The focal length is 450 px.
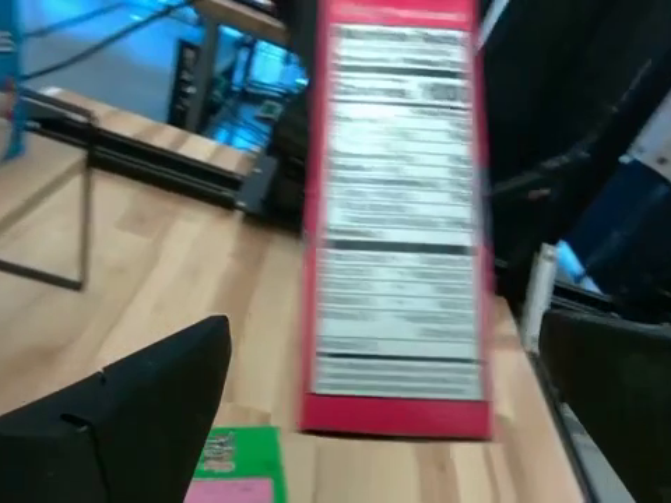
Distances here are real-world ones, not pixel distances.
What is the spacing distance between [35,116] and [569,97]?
0.71m

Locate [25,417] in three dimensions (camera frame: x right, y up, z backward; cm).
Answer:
(-4.3, -2.3, -6.3)

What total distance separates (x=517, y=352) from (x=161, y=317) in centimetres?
45.9

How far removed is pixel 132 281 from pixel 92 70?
267.4 cm

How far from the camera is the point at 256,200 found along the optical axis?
635 mm

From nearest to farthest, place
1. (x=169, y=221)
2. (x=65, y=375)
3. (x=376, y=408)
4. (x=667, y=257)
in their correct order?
(x=376, y=408)
(x=65, y=375)
(x=169, y=221)
(x=667, y=257)

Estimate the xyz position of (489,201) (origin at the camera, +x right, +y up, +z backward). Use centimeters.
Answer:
(21.6, 6.9, -63.0)

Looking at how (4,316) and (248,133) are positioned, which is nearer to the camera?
(4,316)

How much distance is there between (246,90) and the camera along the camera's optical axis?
3077 mm

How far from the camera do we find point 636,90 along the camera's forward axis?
0.52 metres

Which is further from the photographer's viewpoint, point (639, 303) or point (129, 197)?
point (639, 303)

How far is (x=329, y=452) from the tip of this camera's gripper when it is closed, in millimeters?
321

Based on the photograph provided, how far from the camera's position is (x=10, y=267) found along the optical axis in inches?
16.80

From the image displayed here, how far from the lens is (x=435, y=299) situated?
0.09 meters

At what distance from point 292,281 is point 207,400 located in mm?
469

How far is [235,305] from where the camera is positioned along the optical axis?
1.617 feet

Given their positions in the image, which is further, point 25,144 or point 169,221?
point 169,221

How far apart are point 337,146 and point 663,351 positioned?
3.04 inches

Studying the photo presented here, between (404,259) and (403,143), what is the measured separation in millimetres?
31

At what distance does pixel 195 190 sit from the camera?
0.62 meters

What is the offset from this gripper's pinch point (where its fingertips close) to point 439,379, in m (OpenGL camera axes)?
(0.008, -0.004, 0.023)

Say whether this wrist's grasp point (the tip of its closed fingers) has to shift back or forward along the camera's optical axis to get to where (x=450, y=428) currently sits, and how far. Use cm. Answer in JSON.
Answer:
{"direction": "back", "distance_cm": 2.4}

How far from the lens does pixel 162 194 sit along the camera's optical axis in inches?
23.95

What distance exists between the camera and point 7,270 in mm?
423

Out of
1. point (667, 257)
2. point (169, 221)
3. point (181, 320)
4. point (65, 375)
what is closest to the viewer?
point (65, 375)

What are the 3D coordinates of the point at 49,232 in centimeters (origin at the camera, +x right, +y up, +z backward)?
(-30.2, 2.0, -47.9)

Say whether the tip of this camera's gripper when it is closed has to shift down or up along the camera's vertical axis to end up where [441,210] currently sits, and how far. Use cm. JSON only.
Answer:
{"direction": "up", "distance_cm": 2.9}
